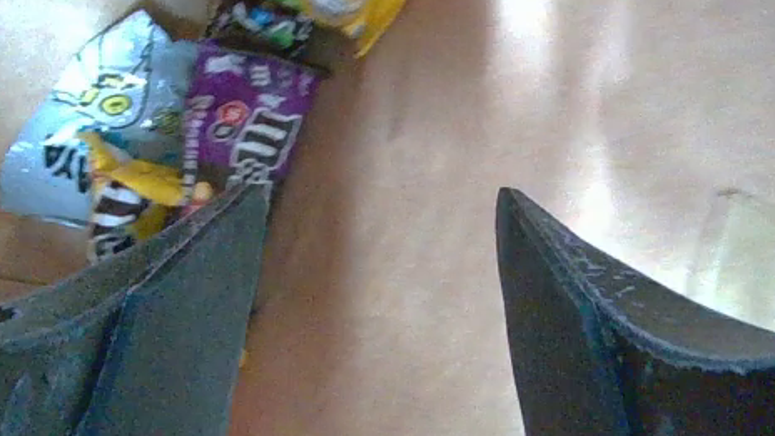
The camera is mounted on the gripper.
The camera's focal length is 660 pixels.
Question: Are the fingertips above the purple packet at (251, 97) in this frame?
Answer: no

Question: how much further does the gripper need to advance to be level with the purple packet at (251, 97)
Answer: ~10.2 cm

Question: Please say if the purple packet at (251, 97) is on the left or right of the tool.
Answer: left

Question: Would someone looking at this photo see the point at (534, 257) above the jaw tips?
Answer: no

